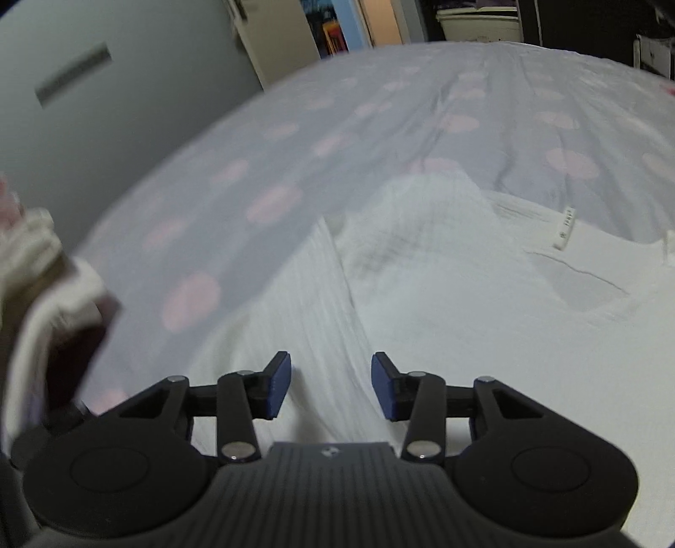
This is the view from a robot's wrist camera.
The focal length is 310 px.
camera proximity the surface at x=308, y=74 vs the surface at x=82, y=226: The surface at x=308, y=74
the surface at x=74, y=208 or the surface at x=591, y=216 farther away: The surface at x=74, y=208
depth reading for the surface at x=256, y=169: 17.4 inches
